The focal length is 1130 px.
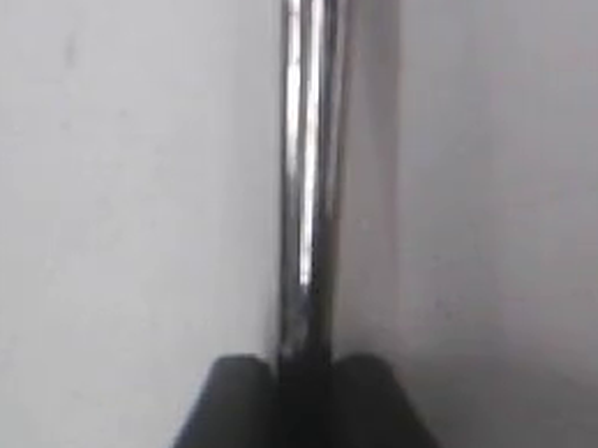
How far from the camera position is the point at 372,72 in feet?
0.364

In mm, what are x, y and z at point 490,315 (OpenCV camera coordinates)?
(19, 9, 112)

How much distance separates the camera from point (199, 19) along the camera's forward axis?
4.44 inches

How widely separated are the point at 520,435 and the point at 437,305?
1.6 centimetres

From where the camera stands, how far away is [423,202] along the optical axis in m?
0.112

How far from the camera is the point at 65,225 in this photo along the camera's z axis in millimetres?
121

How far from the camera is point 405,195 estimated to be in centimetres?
11.3

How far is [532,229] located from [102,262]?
0.045m

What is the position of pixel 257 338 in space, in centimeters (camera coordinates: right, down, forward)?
(-0.4, 1.2, 12.1)

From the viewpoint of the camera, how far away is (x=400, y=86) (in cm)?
11.0

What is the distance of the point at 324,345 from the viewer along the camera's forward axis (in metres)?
0.118

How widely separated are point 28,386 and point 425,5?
61mm

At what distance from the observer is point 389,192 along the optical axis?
0.113 meters

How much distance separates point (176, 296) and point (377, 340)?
0.071 ft

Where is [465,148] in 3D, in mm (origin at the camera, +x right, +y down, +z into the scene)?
(16, -7, 110)

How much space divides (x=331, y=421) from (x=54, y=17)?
5.0 cm

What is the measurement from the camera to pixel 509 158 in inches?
4.27

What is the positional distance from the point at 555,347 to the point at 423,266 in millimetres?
15
